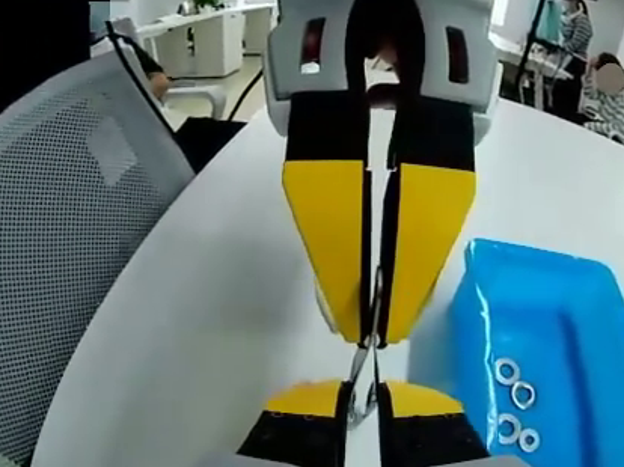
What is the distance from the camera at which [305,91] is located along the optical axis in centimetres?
8.4

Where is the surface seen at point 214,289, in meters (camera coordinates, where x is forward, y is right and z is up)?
(0.212, -0.068, -0.038)

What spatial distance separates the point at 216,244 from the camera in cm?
24.4

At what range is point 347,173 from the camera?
77 millimetres

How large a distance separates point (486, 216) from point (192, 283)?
0.26m

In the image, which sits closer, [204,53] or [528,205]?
[528,205]

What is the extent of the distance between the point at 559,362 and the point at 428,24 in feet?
0.72

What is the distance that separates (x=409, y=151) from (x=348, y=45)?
42 millimetres

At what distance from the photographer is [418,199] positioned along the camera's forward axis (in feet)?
0.25

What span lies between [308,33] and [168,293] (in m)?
0.19

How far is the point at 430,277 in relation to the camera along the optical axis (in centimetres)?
7.3

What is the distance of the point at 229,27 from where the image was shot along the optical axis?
2.73m

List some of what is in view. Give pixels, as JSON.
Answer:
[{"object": "tweezers", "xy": [359, 362]}]

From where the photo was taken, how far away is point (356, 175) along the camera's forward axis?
77 millimetres

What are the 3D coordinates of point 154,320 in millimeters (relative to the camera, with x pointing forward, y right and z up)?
(192, -109, -57)

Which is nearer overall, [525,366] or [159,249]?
[525,366]

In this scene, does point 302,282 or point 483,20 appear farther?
point 302,282

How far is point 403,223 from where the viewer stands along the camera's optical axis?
0.246 ft
